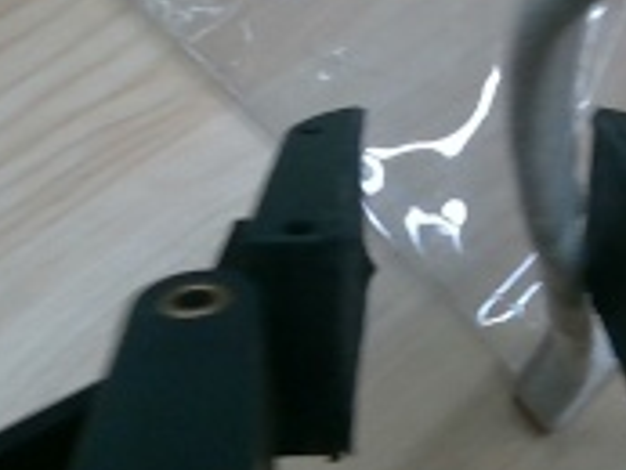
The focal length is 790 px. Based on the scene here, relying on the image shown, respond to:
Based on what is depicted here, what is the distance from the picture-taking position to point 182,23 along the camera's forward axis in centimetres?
18.0

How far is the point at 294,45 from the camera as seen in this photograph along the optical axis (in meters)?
0.172

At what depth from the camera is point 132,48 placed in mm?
179

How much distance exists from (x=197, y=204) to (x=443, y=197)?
48mm

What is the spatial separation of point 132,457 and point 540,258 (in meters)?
0.094

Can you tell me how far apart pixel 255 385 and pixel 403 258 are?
0.083m

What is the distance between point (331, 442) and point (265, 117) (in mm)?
90

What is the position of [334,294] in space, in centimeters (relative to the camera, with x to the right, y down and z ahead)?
(0.3, 0.6, 8.2)

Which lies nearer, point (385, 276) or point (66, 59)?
point (385, 276)

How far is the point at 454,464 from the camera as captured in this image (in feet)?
0.424

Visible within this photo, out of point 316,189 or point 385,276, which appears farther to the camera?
point 385,276

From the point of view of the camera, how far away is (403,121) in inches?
6.29

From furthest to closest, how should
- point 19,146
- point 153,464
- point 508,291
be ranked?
point 19,146 → point 508,291 → point 153,464

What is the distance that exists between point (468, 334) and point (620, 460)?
0.108 ft

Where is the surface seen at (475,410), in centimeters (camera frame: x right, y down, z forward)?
(2.8, 3.0, 13.2)

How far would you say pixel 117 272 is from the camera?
0.155 m

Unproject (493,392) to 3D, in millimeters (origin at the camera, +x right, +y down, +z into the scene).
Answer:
(31, 27, 133)

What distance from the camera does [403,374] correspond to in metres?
0.137

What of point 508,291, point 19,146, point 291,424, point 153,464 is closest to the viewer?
point 153,464

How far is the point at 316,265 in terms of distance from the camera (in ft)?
0.264

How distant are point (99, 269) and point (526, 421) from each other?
0.275 ft

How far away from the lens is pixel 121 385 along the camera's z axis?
68 mm
